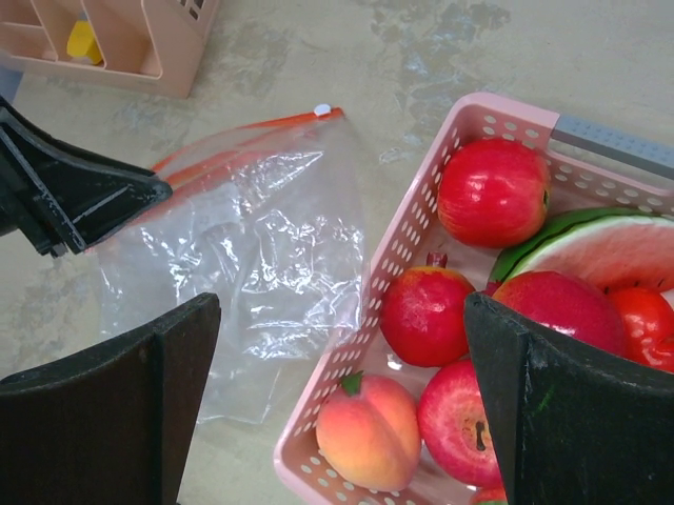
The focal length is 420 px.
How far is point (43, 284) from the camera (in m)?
0.484
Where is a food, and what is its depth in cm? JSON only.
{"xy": [453, 418], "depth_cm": 26.0}
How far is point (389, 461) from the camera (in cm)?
26.7
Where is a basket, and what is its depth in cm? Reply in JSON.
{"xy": [482, 115], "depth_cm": 28.0}
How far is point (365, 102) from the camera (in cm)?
39.0
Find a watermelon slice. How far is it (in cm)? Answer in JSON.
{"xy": [614, 247], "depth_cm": 25.9}
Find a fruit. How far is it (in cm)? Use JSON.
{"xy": [369, 437], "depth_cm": 26.7}
